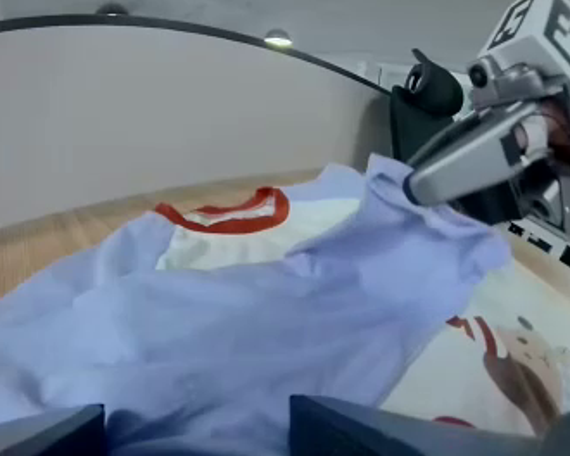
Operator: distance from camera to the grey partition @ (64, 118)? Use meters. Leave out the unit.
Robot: 0.24
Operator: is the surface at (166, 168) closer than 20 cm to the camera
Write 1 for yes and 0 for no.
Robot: 0
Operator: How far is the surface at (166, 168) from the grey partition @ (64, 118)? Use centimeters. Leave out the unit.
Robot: 16
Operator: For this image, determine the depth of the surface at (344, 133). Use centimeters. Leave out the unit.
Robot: 73
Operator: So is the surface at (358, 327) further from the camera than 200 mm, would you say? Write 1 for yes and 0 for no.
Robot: 0
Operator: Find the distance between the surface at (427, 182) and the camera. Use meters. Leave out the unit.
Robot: 0.18
